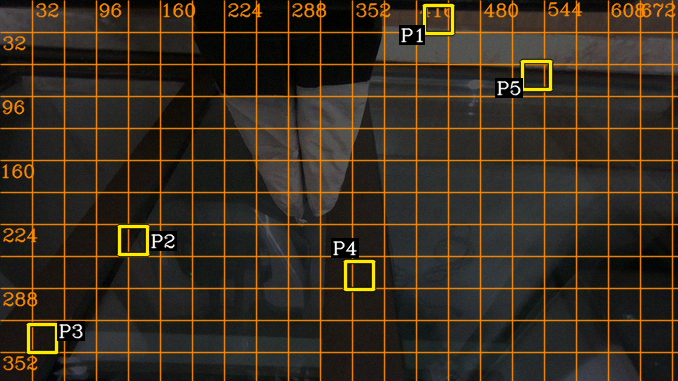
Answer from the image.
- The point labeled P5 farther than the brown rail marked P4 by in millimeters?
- around 645 mm
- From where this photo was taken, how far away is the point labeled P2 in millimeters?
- around 521 mm
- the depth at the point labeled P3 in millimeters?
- around 378 mm
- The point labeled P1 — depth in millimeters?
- around 958 mm
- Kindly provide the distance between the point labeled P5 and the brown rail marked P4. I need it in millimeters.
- around 975 mm
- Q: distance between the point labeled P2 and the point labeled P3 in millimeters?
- around 168 mm
